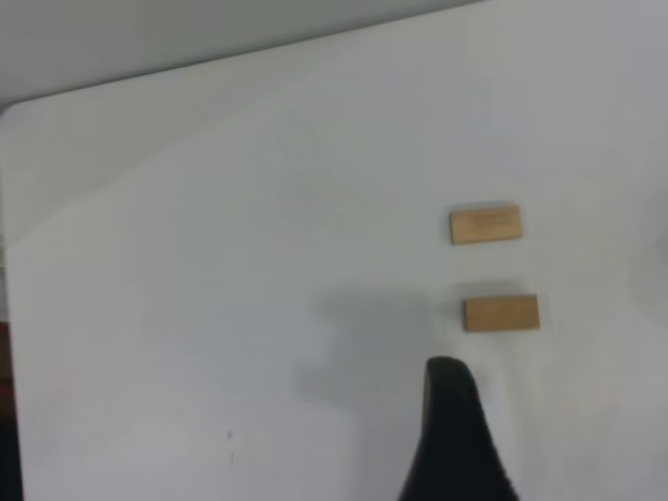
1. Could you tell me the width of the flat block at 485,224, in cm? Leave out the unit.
3.4
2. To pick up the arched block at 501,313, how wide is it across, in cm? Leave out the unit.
2.9
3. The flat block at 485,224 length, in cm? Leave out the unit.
6.3
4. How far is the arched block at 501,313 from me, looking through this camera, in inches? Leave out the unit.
21.8
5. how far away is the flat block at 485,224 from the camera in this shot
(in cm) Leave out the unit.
58.5
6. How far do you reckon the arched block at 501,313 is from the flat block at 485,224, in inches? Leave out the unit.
3.3
